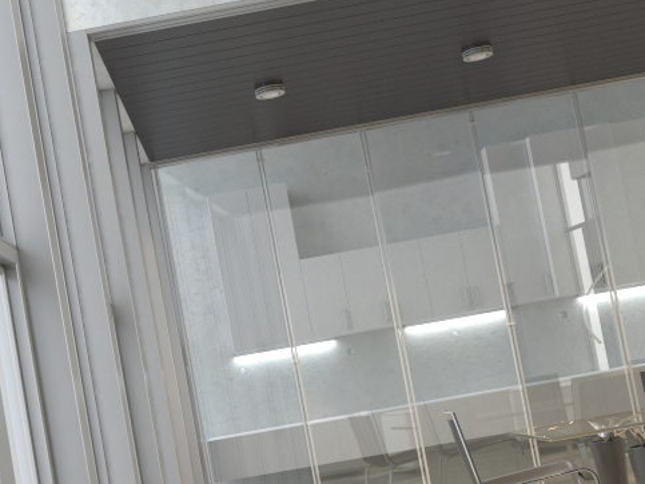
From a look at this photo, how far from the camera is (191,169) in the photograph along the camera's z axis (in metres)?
7.43

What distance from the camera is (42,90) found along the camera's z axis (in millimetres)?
3702

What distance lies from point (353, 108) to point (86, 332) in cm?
364

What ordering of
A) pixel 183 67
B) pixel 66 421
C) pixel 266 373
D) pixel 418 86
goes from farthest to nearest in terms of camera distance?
pixel 266 373 → pixel 418 86 → pixel 183 67 → pixel 66 421

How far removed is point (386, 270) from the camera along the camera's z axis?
7.43 meters

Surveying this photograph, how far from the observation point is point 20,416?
259 cm

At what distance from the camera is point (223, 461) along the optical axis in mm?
7216

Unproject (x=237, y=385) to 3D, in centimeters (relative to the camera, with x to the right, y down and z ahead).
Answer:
(-53, 89, 727)

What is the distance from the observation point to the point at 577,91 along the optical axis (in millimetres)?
7691

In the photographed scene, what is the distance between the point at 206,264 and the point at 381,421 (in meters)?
1.45

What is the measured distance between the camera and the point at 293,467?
7.20m

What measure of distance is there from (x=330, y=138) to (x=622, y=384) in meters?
2.34

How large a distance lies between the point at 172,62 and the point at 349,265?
242 cm

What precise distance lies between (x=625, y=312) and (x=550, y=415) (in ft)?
2.59

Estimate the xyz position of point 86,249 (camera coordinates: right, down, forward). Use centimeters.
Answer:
(-74, 2, 366)

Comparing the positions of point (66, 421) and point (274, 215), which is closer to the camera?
point (66, 421)

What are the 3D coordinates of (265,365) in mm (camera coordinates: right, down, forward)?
(-353, 761, 7276)

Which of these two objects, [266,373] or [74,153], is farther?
[266,373]

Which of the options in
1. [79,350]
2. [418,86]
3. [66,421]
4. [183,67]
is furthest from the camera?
[418,86]

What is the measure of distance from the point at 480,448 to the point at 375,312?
41.1 inches

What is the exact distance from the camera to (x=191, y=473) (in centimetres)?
627

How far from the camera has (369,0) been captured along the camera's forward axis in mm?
5051

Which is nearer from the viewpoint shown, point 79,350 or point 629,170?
point 79,350
